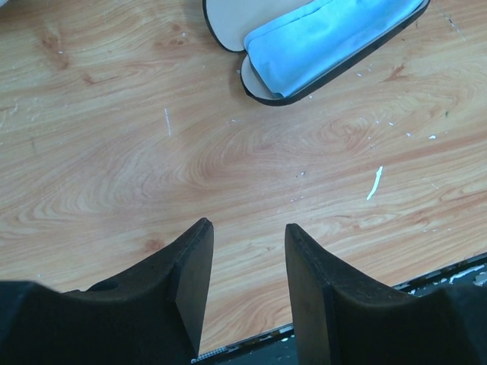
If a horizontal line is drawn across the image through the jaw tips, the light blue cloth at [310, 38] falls above it.
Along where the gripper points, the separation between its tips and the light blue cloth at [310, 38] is 0.18 meters.
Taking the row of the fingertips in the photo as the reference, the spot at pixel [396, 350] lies below it.
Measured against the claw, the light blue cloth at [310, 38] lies right.
